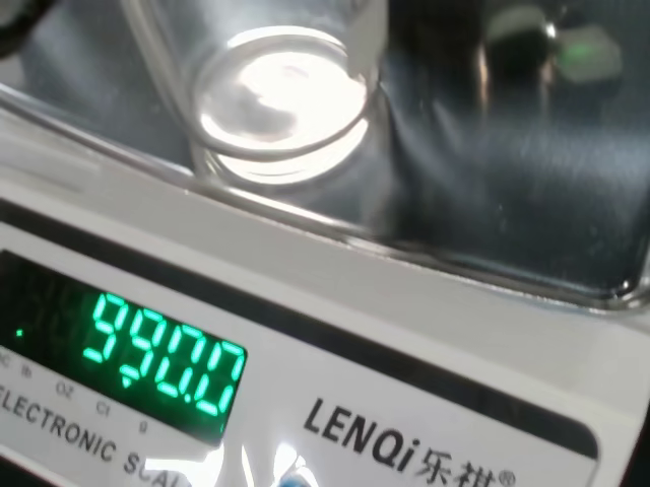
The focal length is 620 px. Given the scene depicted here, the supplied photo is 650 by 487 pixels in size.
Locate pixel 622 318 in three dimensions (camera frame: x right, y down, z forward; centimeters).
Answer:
(5.9, 1.5, 12.6)

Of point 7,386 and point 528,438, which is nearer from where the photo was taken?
point 528,438

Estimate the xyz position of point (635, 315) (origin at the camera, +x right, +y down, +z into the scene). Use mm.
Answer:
(61, 14, 125)

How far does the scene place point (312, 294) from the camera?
0.141m

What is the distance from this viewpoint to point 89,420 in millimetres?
160

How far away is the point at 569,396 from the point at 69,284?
122 mm

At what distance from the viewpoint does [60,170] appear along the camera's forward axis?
164mm

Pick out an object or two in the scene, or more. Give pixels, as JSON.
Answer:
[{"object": "pan", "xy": [507, 214]}]

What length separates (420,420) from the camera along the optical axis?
5.23 inches

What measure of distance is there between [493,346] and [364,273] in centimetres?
3.1

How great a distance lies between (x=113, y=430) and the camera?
15.8cm

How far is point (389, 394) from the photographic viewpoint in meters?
0.135

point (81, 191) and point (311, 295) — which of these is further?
point (81, 191)

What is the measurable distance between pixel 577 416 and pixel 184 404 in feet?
0.291

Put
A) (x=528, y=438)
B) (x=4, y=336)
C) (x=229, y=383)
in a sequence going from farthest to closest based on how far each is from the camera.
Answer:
(x=4, y=336) → (x=229, y=383) → (x=528, y=438)

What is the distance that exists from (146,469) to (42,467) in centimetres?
3.2

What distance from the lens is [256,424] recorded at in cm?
14.5

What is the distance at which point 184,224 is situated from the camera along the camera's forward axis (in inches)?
5.99
